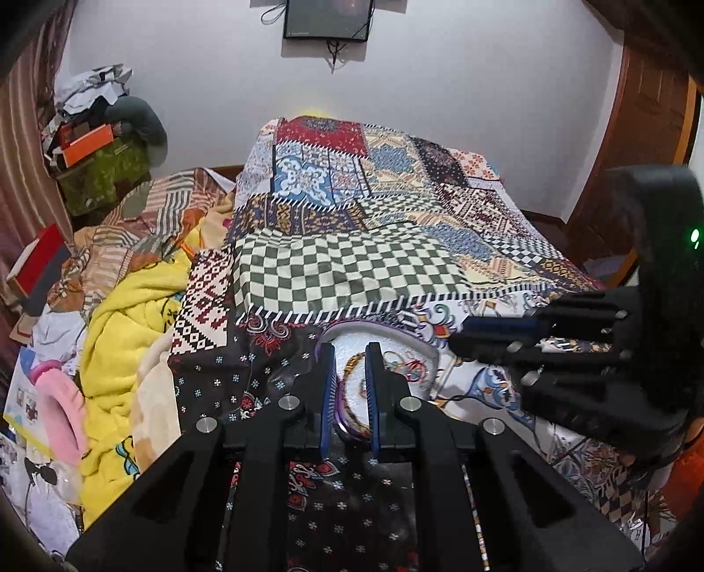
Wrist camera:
### What distance is the point at (x=386, y=273) from the camera at?
[a] 10.0 centimeters
[b] 28.3 centimeters
[c] 16.9 centimeters
[d] 6.0 centimeters
[b] 28.3 centimeters

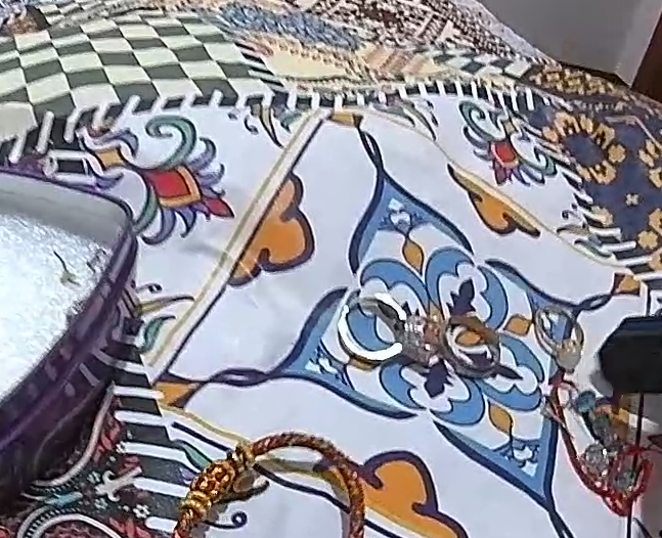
### What distance is the point at (x=464, y=60) from the camera at?
[a] 72.6 centimeters
[b] 125.8 centimeters
[c] 41.9 centimeters
[c] 41.9 centimeters

